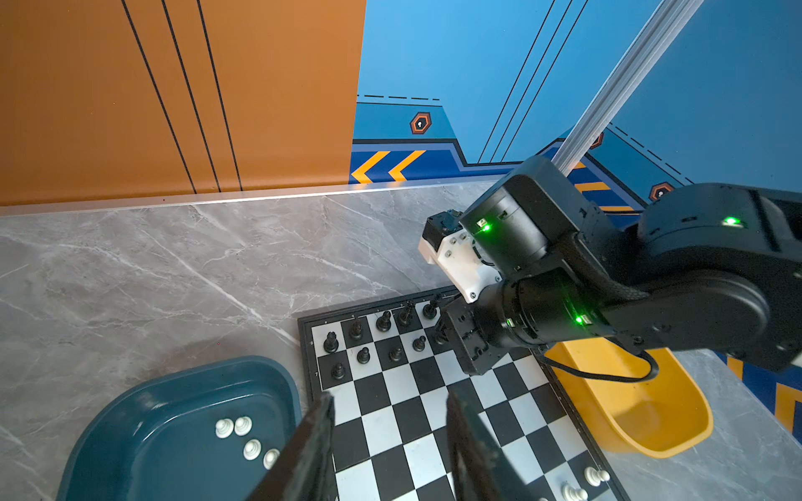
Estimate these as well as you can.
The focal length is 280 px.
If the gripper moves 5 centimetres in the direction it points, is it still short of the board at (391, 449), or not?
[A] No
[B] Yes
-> B
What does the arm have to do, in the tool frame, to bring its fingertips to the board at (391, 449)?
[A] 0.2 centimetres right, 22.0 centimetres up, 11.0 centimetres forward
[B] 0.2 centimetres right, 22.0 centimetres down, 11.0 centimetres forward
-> B
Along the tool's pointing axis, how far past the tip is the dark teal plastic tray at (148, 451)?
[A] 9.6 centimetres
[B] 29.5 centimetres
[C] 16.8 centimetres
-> A
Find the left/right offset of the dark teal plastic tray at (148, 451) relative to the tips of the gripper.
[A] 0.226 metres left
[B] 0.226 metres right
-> A
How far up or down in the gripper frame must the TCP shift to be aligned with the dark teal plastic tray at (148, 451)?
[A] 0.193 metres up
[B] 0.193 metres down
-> B
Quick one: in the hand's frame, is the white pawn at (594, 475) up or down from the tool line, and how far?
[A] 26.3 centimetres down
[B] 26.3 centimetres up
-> A
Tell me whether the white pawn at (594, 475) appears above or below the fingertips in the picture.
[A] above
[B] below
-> B
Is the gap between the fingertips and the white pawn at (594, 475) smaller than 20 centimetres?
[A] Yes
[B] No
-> B
